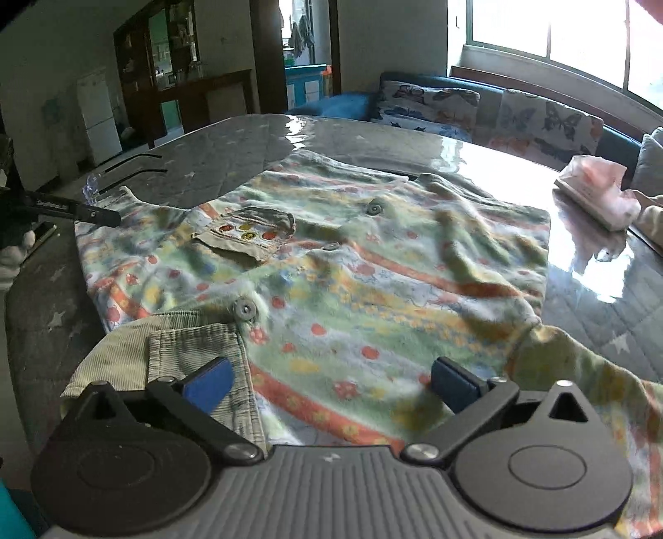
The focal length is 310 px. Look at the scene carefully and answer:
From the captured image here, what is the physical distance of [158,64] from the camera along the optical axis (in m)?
2.852

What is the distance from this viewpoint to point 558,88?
142.4cm

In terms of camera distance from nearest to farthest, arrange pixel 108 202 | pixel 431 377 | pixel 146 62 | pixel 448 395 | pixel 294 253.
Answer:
pixel 448 395, pixel 431 377, pixel 294 253, pixel 108 202, pixel 146 62

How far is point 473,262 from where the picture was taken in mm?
220

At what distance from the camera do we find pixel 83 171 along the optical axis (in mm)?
2976

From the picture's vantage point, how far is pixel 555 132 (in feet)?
3.741

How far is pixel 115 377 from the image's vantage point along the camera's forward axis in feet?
0.427

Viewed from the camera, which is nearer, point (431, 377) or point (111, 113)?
point (431, 377)

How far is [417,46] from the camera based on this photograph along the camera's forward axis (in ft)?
4.741

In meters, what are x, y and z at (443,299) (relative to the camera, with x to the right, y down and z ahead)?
(0.073, 0.008, 0.194)

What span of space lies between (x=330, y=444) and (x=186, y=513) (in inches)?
3.82

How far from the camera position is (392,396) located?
0.468 ft

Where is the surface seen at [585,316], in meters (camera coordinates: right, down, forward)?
(0.191, 0.022, 0.174)

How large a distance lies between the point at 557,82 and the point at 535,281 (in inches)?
95.64

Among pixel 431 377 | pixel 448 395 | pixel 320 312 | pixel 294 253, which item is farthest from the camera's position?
pixel 294 253

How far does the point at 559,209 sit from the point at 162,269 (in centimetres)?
43.3

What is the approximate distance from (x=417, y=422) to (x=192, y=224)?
24.6cm

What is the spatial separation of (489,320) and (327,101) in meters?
1.633

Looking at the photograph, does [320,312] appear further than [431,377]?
Yes

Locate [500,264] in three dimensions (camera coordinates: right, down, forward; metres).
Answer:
(0.134, -0.018, 0.219)

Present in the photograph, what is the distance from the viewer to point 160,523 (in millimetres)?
32

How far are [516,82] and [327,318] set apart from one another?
217.3cm

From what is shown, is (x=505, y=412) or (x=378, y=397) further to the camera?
(x=378, y=397)
